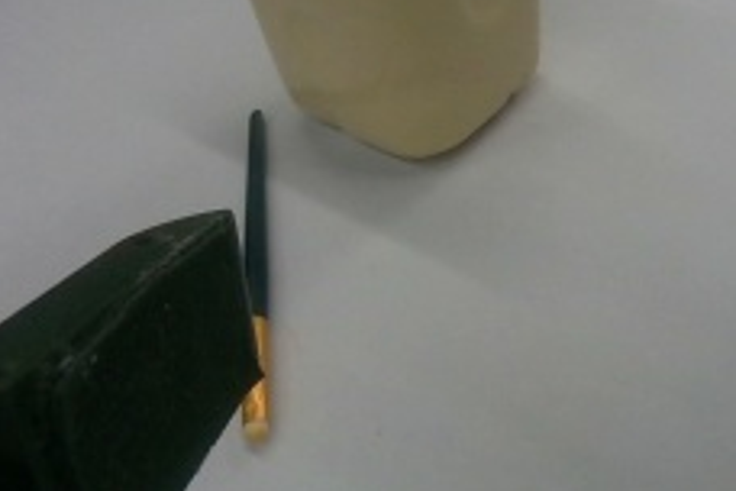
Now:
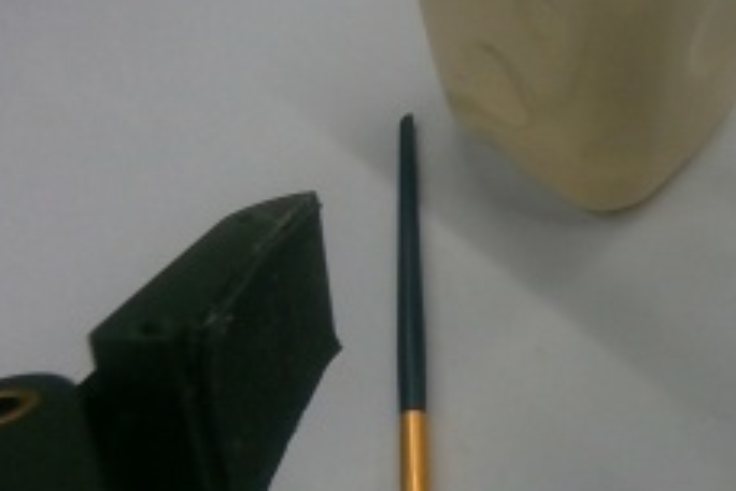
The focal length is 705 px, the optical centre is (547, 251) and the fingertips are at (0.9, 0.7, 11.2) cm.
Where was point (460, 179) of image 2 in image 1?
[303, 153]
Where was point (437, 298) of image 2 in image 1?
[281, 239]
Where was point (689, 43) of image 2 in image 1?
out of view
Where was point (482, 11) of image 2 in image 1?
out of view
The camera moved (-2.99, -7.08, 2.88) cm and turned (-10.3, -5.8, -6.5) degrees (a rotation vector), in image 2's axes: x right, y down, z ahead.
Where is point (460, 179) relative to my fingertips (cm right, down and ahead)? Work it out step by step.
Match in image 1: (303, 153)
Lens distortion: small
Without the rotation = (303, 153) rotated by (10.3, 5.8, 6.5) degrees = (391, 0)
Shift in y = 0 - 179 = -179 px
Pixels from centre = 0 - 251 = -251 px
Depth = (focal length × move down - pixels from centre × move ahead) / shift = (705 × (-7.08) - (-251) × 2.88) / (-179) = (-4991.4 - (-722.88)) / (-179) = -4268.52 / (-179) = 23.8 cm
Right of the camera = (x - centre x) × depth / focal length = (460 - 547) × 23.8 / 705 = -2.9 cm
Down from the camera = (y - centre y) × depth / focal length = (179 - 251) × 23.8 / 705 = -2.4 cm
Offset = (right, down, depth) - fingertips = (-2.9, -2.4, 23.8) - (0.9, 0.7, 11.2) = (-3.8, -3.1, 12.6) cm
Between the fingers? no
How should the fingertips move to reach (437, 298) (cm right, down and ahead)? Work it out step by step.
Match in image 1: (281, 239)
Lens distortion: small
Without the rotation = (281, 239) rotated by (10.3, 5.8, 6.5) degrees = (365, 87)
Shift in y = 87 - 298 = -211 px
Pixels from centre = 87 - 251 = -164 px
Depth = (focal length × move down - pixels from centre × move ahead) / shift = (705 × (-7.08) - (-164) × 2.88) / (-211) = (-4991.4 - (-472.32)) / (-211) = -4519.08 / (-211) = 21.4 cm
Right of the camera = (x - centre x) × depth / focal length = (437 - 547) × 21.4 / 705 = -3.3 cm
Down from the camera = (y - centre y) × depth / focal length = (298 - 251) × 21.4 / 705 = 1.4 cm
Offset = (right, down, depth) - fingertips = (-3.3, 1.4, 21.4) - (0.9, 0.7, 11.2) = (-4.2, 0.7, 10.2) cm
Between the fingers? no
